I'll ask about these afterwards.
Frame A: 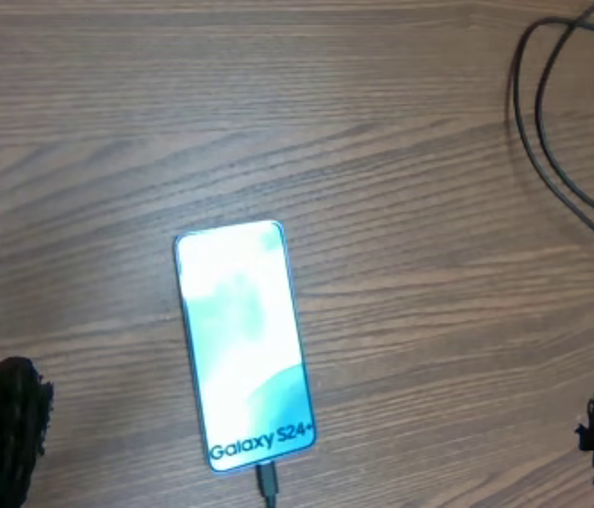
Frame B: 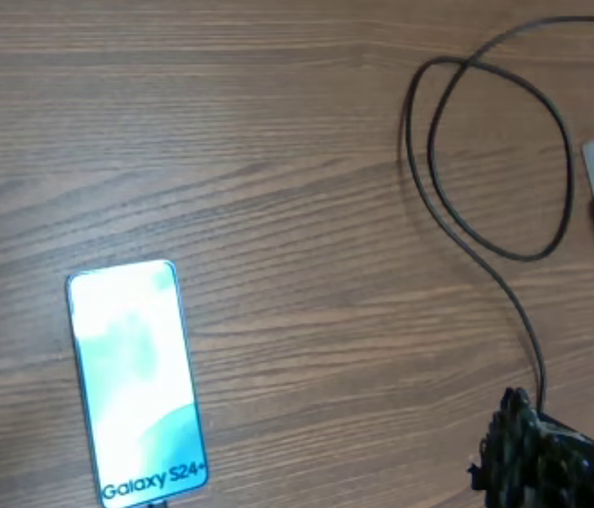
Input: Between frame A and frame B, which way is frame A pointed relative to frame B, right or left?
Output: Left
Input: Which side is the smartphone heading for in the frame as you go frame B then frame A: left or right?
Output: Right
